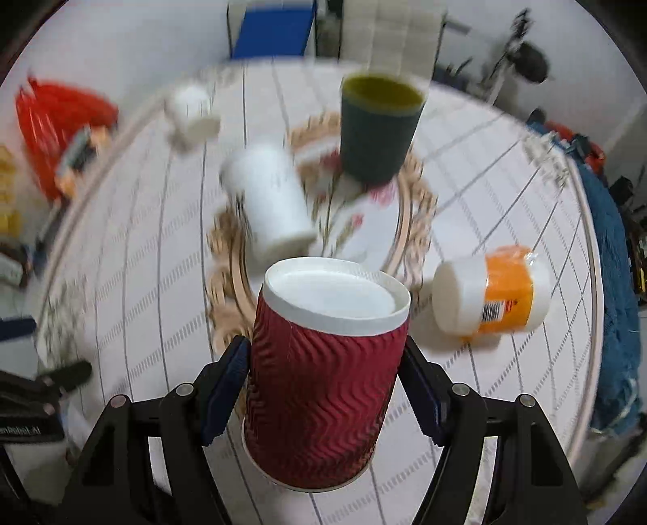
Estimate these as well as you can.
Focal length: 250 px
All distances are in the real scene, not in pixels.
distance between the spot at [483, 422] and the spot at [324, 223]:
8 inches
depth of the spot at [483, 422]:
2 inches
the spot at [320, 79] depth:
13 inches
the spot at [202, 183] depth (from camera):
10 inches
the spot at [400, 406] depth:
7 inches
